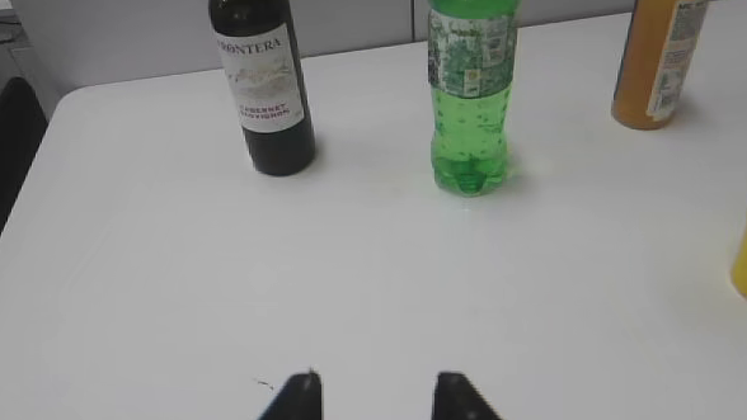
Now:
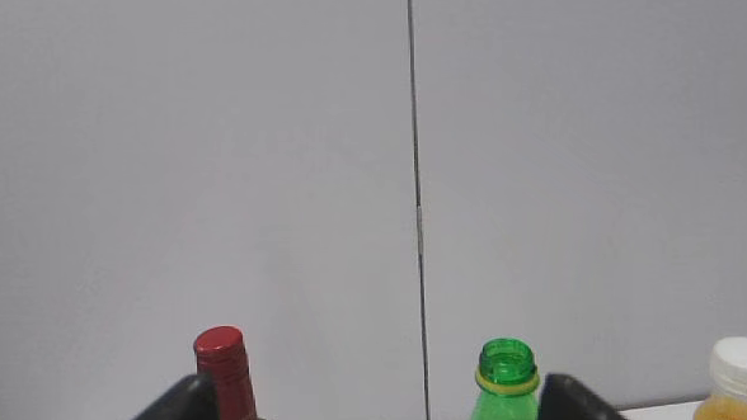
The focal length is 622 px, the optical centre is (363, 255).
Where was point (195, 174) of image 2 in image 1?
out of view
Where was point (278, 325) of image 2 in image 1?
out of view
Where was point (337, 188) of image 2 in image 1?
out of view
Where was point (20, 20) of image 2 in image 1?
out of view
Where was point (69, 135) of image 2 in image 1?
out of view
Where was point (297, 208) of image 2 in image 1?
out of view
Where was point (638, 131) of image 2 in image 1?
out of view
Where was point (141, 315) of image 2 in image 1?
out of view
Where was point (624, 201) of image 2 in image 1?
out of view
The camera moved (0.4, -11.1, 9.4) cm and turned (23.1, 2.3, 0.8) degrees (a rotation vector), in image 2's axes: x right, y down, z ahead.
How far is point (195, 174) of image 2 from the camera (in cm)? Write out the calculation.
Match in image 1: out of view, so can't triangulate
Depth ≈ 52.9 cm
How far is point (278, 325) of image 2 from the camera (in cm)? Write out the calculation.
Match in image 1: out of view, so can't triangulate
Depth ≈ 59.2 cm
